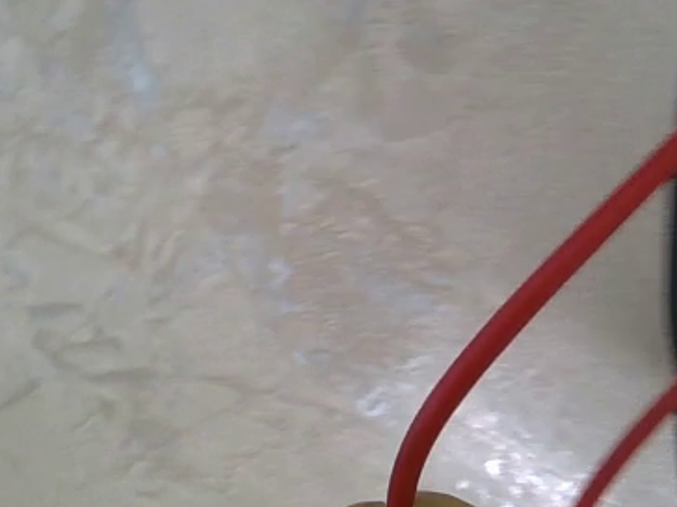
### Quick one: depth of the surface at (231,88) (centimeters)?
17.5 centimeters.

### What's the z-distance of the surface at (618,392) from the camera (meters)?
0.130 meters.

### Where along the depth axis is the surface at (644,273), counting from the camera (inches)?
5.0 inches.

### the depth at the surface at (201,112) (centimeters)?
18.1 centimeters.

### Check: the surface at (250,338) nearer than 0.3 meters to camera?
Yes.

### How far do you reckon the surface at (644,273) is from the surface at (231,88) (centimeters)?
10.2 centimeters.

